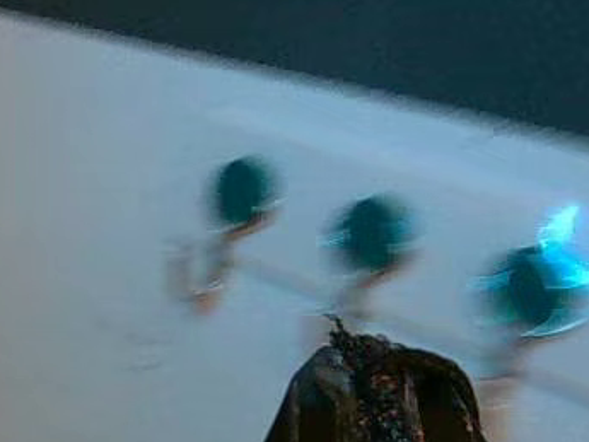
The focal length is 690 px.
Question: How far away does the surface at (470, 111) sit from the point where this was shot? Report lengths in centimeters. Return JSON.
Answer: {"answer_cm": 17.8}

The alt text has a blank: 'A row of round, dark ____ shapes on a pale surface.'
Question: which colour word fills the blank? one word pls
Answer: teal

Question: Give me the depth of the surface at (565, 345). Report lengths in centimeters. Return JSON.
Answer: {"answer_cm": 15.3}

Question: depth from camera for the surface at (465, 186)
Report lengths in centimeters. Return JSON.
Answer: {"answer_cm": 17.2}

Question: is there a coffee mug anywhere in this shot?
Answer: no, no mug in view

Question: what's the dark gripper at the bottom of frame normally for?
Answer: grasping and holding objects

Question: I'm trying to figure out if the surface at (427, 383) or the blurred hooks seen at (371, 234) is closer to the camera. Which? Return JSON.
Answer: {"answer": "surface at (427, 383)"}

